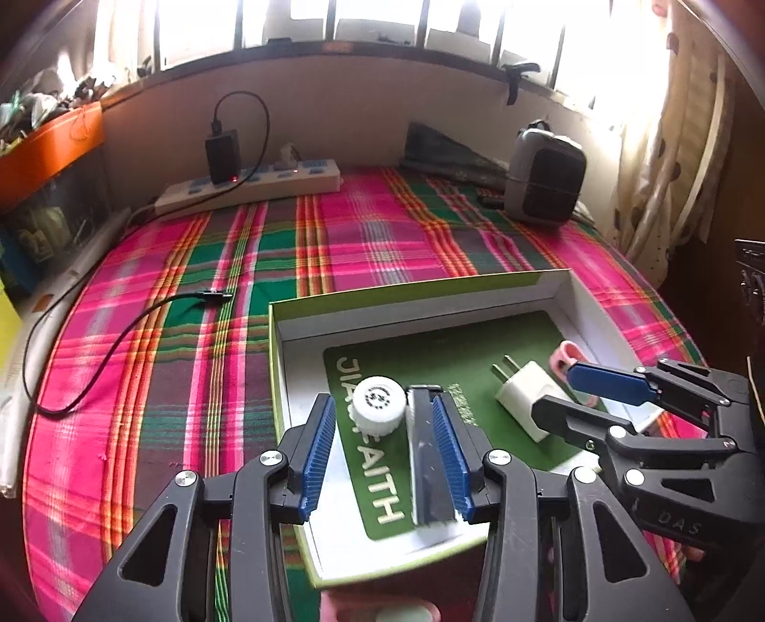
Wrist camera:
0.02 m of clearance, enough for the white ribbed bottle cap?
no
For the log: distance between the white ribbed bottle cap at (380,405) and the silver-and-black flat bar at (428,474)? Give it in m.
0.043 m
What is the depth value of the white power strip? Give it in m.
0.312 m
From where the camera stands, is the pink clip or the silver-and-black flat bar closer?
the silver-and-black flat bar
